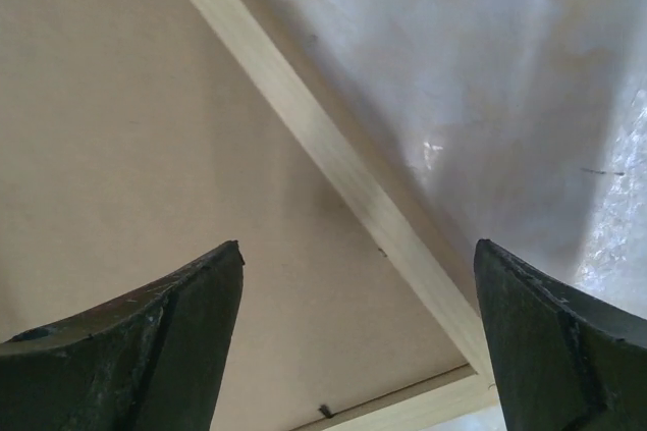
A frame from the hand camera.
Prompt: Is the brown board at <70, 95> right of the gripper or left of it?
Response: Left

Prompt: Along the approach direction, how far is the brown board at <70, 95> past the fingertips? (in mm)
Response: About 82 millimetres

